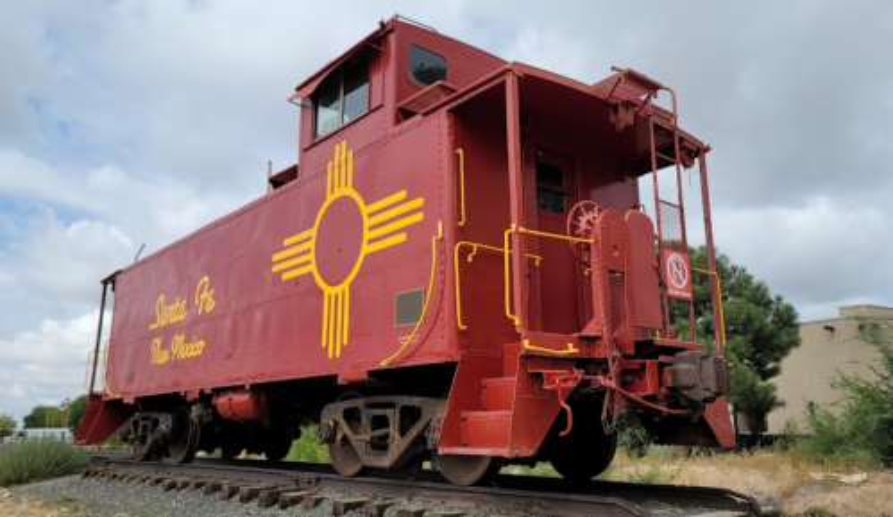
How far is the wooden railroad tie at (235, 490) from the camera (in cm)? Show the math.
Opposite edges: (222, 485), (250, 485)
Actual span: about 30.1 cm
Span in the image = 250 - 222 = 28 px
Focal length: about 710 px
Distance = focal length * actual span / span in the image = 710 * 30.1 / 28 = 763.2 cm
